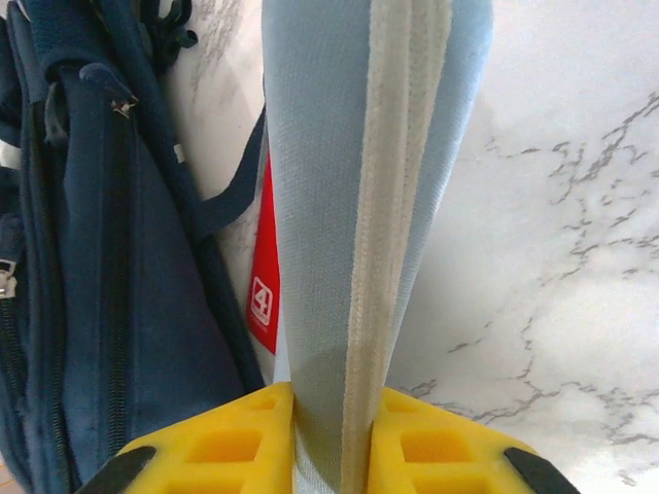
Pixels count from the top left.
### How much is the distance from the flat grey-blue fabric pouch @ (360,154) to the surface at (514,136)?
7.9 centimetres

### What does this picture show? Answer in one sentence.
A gripper with yellow fingers holds a light grey-blue fabric item with a pale zip or trim along it, above a marble-patterned surface with a navy zipped bag on the left.

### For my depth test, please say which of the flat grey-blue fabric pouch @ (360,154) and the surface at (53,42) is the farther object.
the surface at (53,42)

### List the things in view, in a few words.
grey-blue fabric item, navy zipped bag, red and white item, yellow gripper fingers

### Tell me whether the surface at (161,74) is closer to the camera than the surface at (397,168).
no

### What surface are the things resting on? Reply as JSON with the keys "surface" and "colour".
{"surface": "marble-patterned", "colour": "white with grey veins"}

